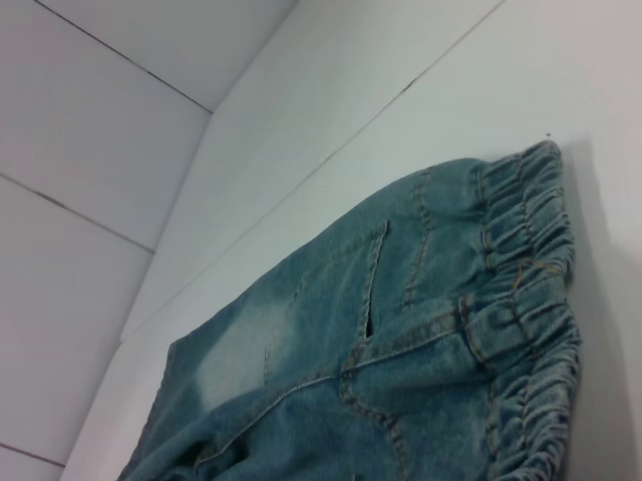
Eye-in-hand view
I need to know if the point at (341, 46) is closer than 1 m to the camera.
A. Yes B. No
A. Yes
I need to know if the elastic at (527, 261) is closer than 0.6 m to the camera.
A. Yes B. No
A. Yes
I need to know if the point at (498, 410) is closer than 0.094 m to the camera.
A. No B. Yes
A. No
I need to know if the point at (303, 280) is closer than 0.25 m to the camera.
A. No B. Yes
A. No
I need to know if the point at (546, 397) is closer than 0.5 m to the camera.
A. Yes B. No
A. Yes
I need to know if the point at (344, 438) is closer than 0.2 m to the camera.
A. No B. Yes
A. No
